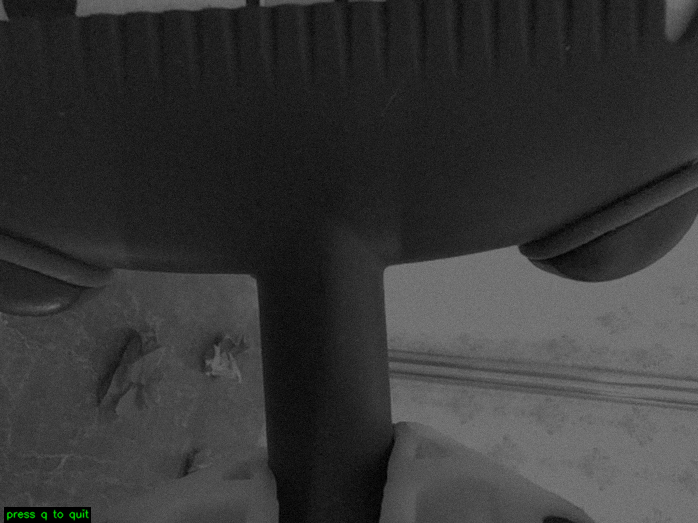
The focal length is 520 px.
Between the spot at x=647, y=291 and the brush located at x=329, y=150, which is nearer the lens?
I'd say the brush located at x=329, y=150.
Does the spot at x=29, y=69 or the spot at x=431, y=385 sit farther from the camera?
Farther: the spot at x=431, y=385
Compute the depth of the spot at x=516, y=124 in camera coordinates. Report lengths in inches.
Its depth is about 3 in.
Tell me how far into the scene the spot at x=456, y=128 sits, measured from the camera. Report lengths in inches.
Maybe 3 in.
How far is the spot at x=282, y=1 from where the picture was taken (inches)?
Maybe 3 in.
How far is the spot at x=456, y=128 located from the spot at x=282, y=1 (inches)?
1 in or so.
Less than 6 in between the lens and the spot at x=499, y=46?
Yep
